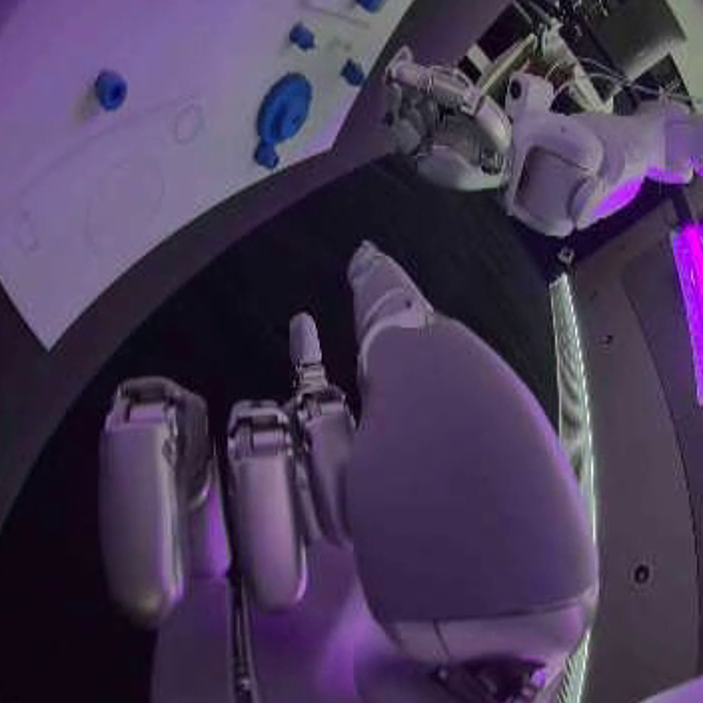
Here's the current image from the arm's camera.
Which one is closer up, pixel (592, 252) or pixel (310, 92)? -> Pixel (310, 92)
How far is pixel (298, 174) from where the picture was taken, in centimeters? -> Approximately 36.3 centimetres
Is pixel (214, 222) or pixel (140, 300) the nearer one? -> Pixel (140, 300)
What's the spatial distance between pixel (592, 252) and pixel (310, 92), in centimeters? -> Approximately 323.4 centimetres
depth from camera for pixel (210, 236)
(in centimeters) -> Approximately 28.1 centimetres
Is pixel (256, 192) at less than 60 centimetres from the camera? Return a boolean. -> True
